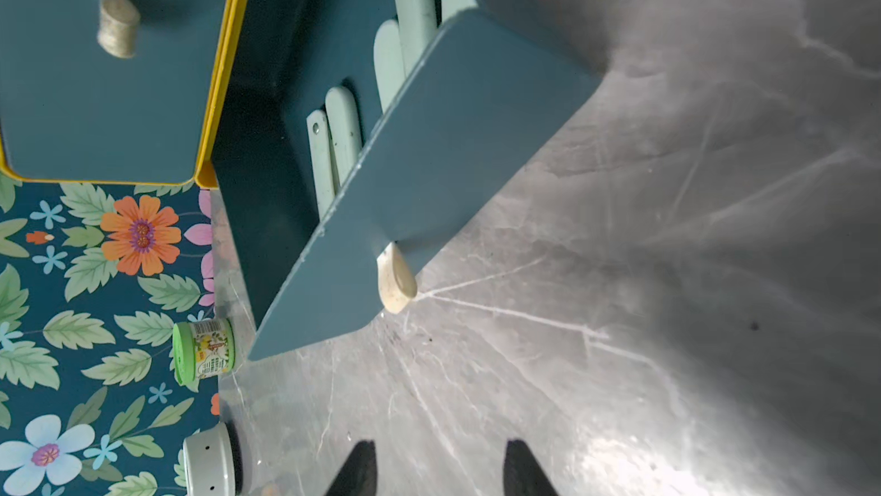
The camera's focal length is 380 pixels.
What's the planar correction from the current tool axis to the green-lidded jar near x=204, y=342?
Left by 0.260m and down by 0.199m

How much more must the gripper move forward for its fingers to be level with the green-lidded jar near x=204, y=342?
0.279m

